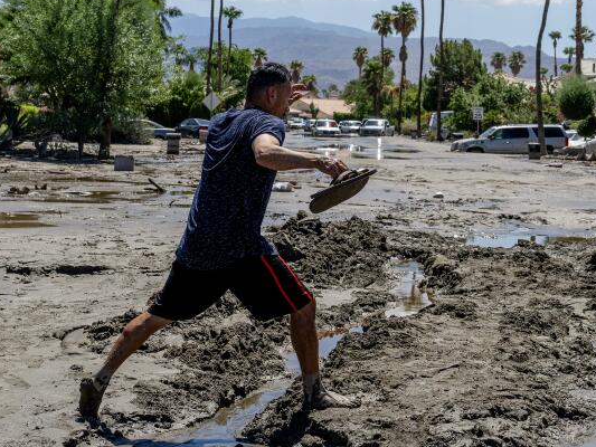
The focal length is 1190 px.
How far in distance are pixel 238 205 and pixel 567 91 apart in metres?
58.6

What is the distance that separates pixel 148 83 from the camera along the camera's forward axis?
40.5 meters

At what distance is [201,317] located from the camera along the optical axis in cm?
897

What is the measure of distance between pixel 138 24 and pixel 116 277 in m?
33.2

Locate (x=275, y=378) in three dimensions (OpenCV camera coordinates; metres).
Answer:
(-0.14, 0.98, 7.62)

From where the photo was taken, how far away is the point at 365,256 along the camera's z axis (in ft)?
42.5

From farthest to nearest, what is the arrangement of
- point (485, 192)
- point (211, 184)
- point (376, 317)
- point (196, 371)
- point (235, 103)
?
point (235, 103)
point (485, 192)
point (376, 317)
point (196, 371)
point (211, 184)

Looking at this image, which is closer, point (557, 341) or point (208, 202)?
point (208, 202)

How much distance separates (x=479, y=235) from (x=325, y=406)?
413 inches

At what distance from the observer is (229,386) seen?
720cm

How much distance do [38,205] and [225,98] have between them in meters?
44.2

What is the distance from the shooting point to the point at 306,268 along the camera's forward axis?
11671 mm

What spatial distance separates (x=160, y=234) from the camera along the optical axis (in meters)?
15.1

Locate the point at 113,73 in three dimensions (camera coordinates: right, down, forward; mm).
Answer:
(-5986, -4914, 39434)

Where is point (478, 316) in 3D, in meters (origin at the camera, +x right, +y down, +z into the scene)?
(1.39, 0.72, 9.14)

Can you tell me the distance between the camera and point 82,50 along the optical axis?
3891 centimetres

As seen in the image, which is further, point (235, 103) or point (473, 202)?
point (235, 103)

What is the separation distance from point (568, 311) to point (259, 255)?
4.66 meters

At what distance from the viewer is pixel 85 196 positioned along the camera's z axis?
72.2ft

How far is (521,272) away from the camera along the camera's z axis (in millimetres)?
11445

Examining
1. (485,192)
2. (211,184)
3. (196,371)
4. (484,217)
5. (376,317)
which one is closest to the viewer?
(211,184)

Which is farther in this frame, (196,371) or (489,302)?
(489,302)

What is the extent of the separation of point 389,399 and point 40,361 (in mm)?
2205
